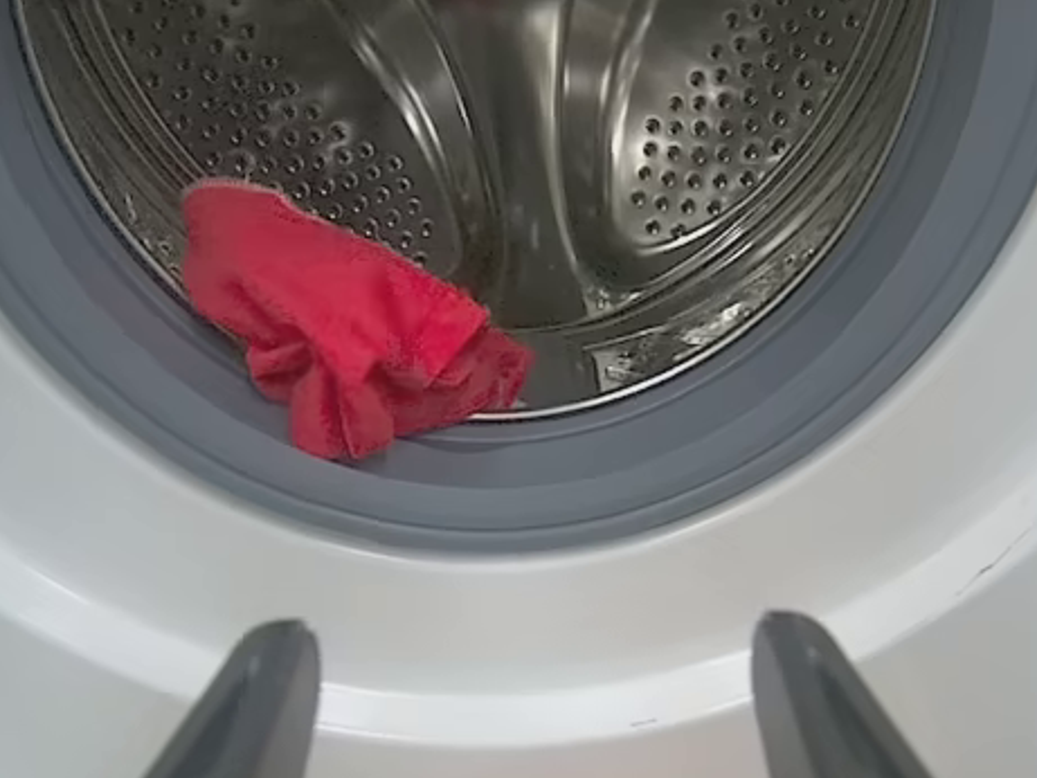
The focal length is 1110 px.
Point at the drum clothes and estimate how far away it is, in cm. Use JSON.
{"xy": [338, 329], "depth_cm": 39.4}
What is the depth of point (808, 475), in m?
0.391
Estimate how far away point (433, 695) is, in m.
0.447
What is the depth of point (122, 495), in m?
0.398
